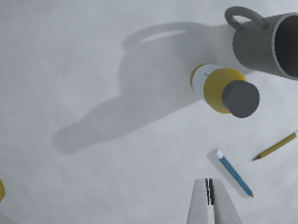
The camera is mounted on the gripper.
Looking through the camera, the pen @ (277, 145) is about 10.5 inches away.
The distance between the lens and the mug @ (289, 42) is 7.4 inches.
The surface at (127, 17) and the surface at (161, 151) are 7.3 inches apart.
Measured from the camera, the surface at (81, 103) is 10.0 inches away.
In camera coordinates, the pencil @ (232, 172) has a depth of 10.9 inches.
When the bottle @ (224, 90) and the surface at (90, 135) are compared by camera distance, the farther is the surface at (90, 135).
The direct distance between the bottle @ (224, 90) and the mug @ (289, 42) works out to 5.6 inches.
